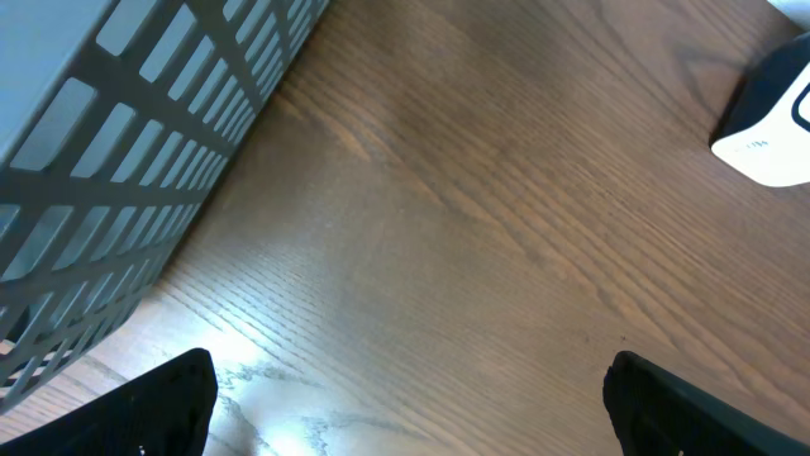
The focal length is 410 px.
For the jaws to reach the grey slatted basket at (119, 152), they need to travel 10.1 centimeters left, 3.3 centimeters up and 7.0 centimeters forward.
